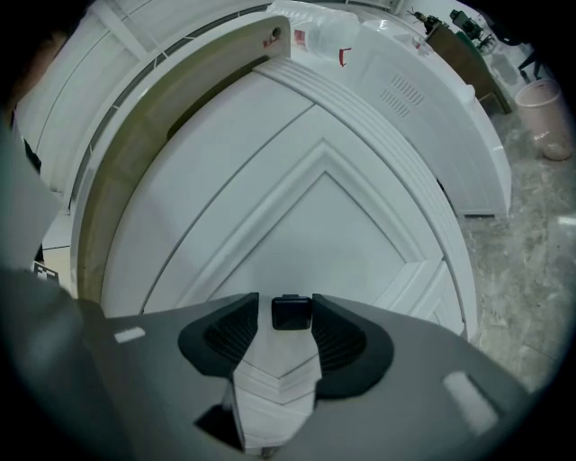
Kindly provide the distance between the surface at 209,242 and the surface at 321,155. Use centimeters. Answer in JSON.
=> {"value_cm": 27.0}
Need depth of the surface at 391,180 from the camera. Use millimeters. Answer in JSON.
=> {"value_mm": 245}
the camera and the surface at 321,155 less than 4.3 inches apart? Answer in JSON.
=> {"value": false}
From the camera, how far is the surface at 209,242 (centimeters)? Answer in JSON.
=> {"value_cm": 23.0}
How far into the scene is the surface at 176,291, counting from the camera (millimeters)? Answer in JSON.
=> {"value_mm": 222}
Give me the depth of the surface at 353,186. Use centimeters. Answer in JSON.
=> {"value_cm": 24.0}
